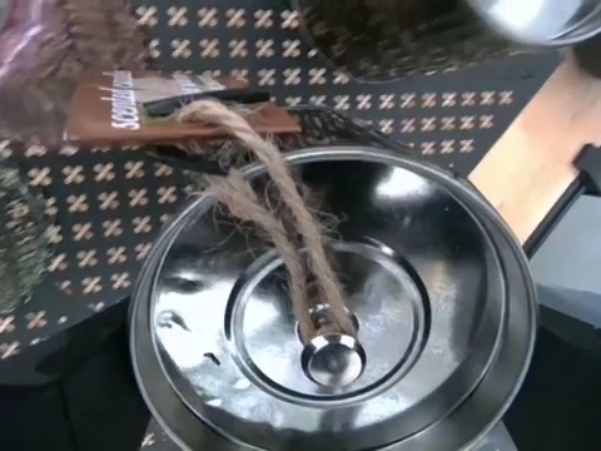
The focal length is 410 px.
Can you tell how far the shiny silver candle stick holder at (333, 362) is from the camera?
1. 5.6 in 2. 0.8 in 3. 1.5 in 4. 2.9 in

4.

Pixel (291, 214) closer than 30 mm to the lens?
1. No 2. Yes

1.

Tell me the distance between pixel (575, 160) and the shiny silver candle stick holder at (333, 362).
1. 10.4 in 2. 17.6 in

2.

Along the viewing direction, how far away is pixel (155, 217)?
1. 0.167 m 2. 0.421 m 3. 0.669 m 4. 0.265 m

1.

